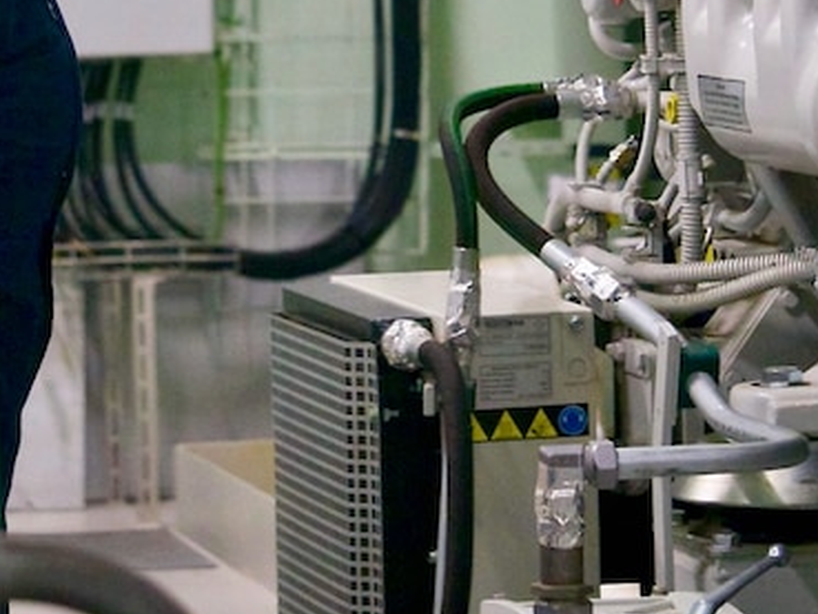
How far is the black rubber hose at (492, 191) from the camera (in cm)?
330.3
